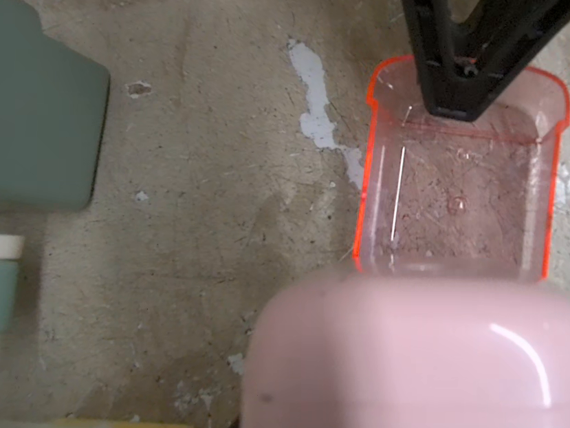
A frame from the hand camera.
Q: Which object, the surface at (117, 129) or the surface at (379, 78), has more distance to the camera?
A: The more distant is the surface at (117, 129).
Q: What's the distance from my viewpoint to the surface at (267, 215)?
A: That's 16.8 cm.
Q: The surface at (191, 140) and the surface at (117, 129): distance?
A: Just about 3.0 cm.
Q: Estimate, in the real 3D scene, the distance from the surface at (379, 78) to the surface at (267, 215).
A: Looks like 5.8 cm.
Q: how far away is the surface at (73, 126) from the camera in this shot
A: About 18.1 cm from the camera.
